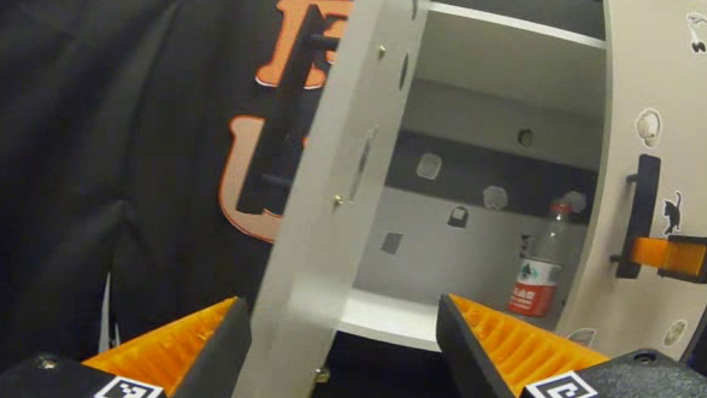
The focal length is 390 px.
**In this image, is the point at 41,52 over 30 centimetres away from the camera?**
Yes

**I'm trying to tell which is farther from the camera, the point at 414,104 or the point at 664,62.**
point at 414,104

**What's the depth to the point at 559,116, in cm? Leave out the unit.**
65

**From where this photo was taken, how far away is the point at 311,291, in cm? Leave out the unit.**
22

**In three-dimensional space, how far apart are the point at 311,291 and the point at 664,62, in cm? Leave out the unit.**
49

**Give me the range from the camera to the point at 519,183. (in cm) Leave out the unit.**
66

**Range to the point at 195,238, in cm? Leave out the unit.**
91

**How far is the point at 519,183 to the point at 559,116, in cm? Leave out the unit.**
17

